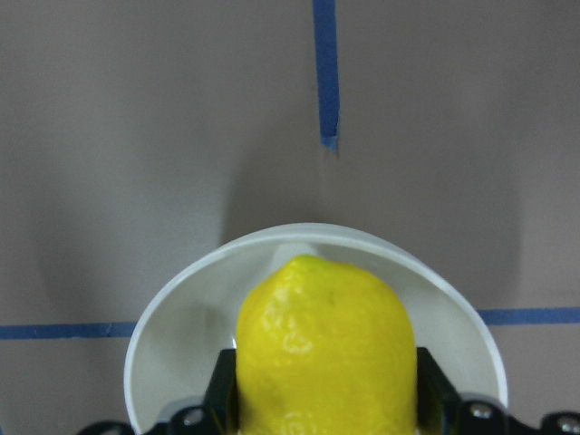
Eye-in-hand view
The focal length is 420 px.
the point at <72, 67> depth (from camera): 21 cm
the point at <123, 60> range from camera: 20 cm
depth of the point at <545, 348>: 23 cm
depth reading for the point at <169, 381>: 19 cm
